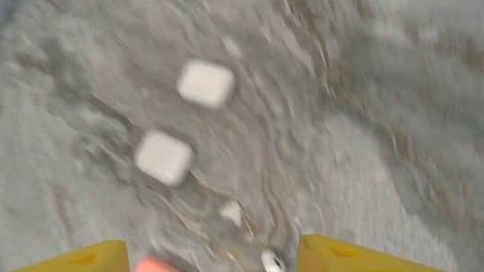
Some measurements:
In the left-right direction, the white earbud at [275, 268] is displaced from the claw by 0.050 meters to the right.
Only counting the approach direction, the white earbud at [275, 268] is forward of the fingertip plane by 0.127 meters.
